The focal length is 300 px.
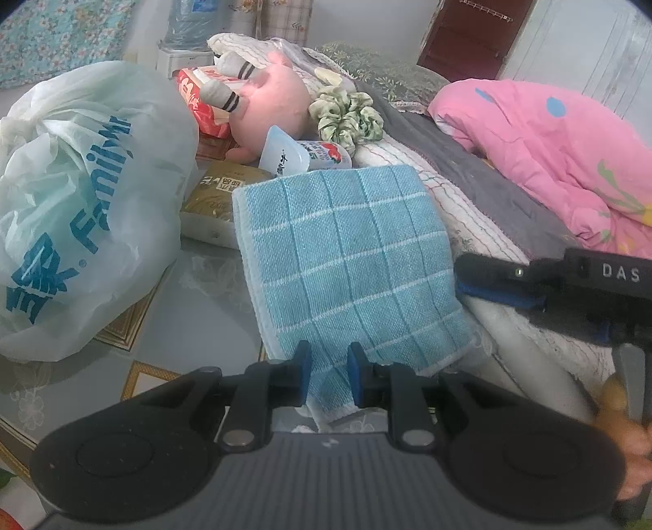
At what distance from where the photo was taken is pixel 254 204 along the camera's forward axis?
152mm

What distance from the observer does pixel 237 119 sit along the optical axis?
24.5 centimetres

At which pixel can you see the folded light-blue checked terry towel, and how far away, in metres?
(346, 261), 0.169 metres

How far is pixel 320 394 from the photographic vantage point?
15.1cm

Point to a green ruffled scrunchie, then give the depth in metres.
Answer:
[346,118], 0.272 metres

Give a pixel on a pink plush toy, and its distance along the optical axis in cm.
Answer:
(273, 102), 24.3 cm

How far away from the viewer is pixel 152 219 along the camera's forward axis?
0.452ft

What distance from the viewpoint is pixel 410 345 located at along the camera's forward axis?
0.583 ft

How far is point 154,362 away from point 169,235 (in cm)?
7.0

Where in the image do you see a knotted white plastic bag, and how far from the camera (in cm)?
[82, 196], 10.5 cm

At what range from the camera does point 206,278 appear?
0.19 m

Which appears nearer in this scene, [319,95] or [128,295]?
[128,295]

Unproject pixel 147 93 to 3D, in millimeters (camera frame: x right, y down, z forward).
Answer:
(-126, -129, 155)

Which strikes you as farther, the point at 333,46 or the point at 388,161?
the point at 333,46

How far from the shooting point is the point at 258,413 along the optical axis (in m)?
0.07

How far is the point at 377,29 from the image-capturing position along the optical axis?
168.6cm

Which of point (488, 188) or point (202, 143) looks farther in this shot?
point (488, 188)

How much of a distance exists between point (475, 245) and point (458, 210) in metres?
0.04

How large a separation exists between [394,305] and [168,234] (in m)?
0.14

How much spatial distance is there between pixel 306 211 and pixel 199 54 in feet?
5.12

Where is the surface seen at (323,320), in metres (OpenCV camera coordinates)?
(-0.003, 0.022, 0.157)
